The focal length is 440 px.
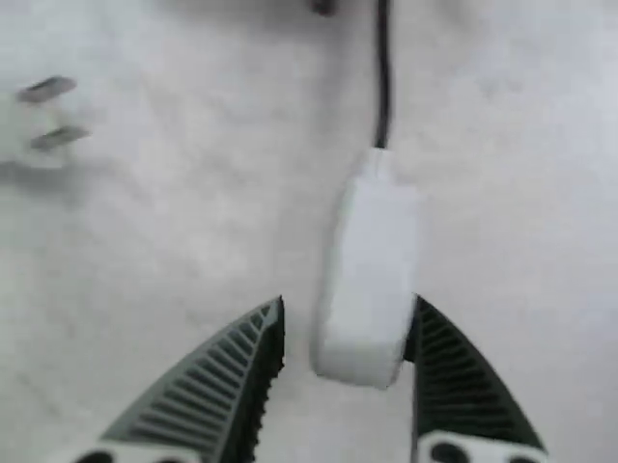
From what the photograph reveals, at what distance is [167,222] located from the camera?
0.416ft

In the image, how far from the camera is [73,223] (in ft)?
0.420

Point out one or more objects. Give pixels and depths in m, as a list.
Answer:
- white plug (369, 260): 0.105 m
- table (145, 241): 0.129 m

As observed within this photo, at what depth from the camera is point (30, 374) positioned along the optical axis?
149 millimetres

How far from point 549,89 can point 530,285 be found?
0.181 feet

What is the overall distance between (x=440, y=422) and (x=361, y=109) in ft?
0.241

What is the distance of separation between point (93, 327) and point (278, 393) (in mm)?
63

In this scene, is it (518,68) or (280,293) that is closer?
(518,68)

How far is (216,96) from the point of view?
0.113 m

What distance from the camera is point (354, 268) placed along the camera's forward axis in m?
0.105

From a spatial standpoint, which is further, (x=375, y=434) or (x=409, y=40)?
(x=375, y=434)

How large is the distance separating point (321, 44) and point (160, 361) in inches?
4.26

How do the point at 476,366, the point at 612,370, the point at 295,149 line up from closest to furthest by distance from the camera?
the point at 476,366 < the point at 295,149 < the point at 612,370

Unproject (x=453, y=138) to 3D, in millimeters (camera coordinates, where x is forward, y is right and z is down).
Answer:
(112, 39, -22)

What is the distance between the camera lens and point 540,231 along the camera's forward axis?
0.397ft

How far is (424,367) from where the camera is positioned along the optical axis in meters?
0.094

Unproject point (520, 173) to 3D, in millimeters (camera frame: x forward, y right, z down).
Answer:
(115, 58, -14)

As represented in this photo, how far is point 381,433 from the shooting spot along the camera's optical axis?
0.148 m
